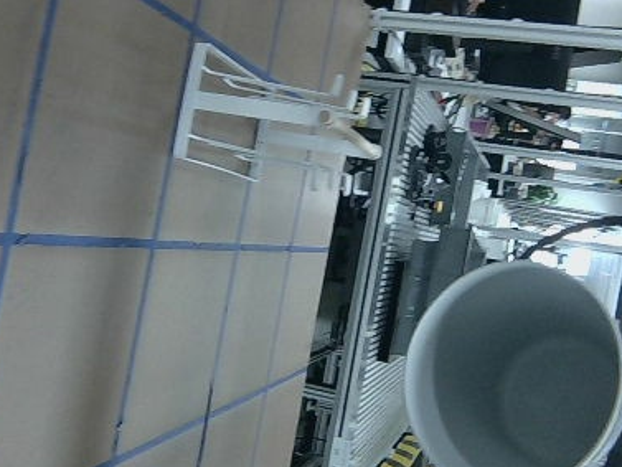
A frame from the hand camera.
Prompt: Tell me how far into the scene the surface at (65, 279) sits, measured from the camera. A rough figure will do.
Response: About 77 cm.

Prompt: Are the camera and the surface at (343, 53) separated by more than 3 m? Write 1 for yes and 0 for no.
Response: 0

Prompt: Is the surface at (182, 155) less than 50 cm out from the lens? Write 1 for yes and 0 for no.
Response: 0

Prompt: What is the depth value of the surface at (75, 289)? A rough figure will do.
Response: About 79 cm.

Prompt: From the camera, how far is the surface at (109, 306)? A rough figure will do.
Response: About 87 cm.

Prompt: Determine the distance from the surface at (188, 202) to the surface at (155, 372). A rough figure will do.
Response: About 22 cm.

